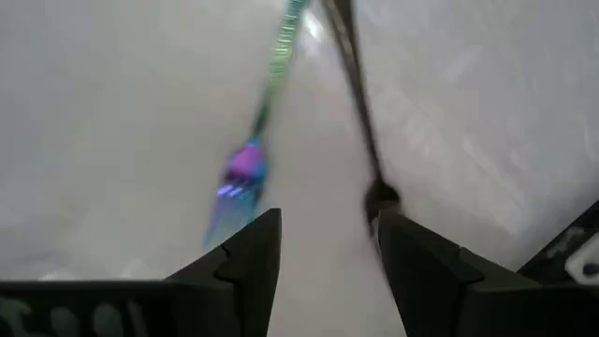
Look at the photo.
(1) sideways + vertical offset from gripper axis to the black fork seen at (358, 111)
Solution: Go 2.2 cm to the right and 2.5 cm up.
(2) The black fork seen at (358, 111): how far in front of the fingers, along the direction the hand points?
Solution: 8.2 cm ahead.
